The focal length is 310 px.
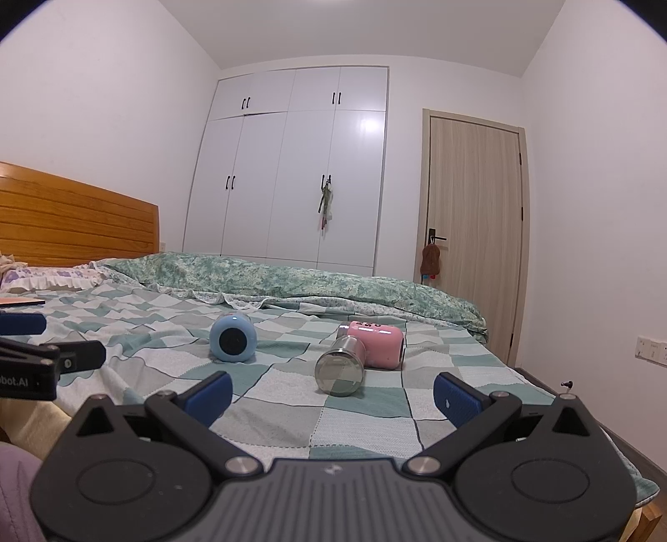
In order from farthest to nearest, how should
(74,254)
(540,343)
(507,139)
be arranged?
1. (507,139)
2. (540,343)
3. (74,254)

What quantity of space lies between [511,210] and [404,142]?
1010mm

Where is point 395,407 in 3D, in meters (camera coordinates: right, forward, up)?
(0.073, 0.353, -0.128)

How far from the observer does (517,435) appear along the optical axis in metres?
0.077

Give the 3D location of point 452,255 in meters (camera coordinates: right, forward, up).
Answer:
(0.878, 2.203, 0.337)

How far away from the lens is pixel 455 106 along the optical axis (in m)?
2.113

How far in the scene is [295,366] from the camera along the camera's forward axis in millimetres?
490

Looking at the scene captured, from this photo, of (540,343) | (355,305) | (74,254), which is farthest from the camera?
(540,343)

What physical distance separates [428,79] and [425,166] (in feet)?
2.983

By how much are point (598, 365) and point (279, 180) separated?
256.8 centimetres

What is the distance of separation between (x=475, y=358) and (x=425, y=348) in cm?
11.0

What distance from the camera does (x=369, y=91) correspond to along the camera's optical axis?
7.293ft

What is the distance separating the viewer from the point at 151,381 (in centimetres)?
33.0

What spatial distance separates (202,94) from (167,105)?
1.820ft

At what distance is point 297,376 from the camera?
43.6 centimetres

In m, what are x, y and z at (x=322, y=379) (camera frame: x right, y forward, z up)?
(-0.016, 0.390, -0.101)

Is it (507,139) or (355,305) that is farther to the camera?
(507,139)

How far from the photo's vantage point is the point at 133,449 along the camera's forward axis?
0.053m

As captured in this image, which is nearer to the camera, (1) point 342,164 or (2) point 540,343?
(2) point 540,343

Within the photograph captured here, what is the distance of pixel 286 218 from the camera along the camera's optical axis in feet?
7.856

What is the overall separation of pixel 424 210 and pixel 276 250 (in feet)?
3.923

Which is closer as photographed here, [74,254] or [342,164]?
[74,254]

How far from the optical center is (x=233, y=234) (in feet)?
8.127
